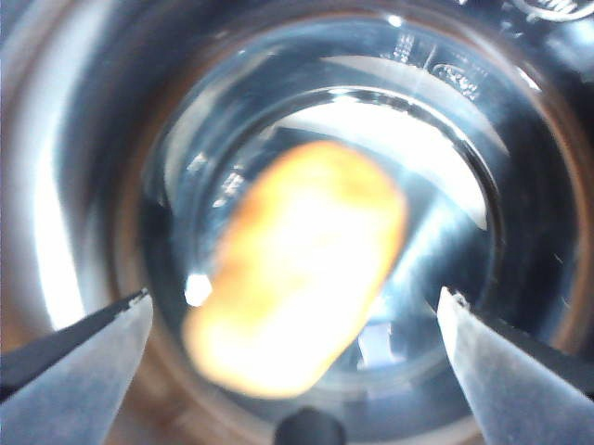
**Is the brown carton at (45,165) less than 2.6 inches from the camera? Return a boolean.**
I'd need a view that shows the brown carton, and this one doesn't.

